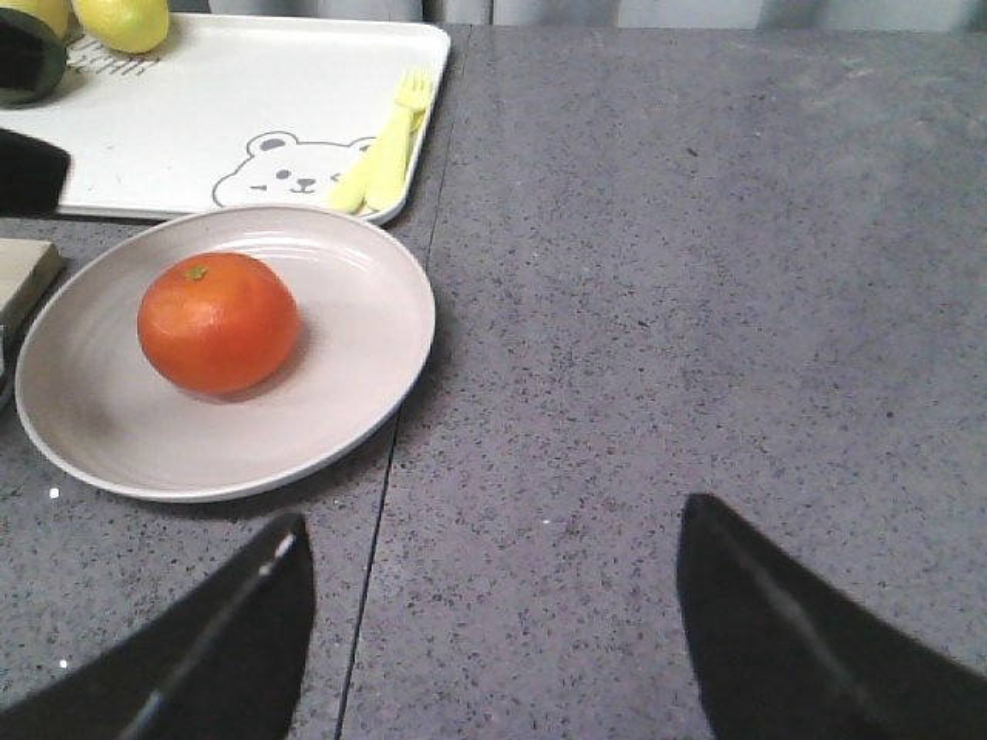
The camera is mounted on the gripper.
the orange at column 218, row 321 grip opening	7 centimeters
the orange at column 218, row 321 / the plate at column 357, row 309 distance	9 centimeters
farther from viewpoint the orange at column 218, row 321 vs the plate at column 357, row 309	The plate
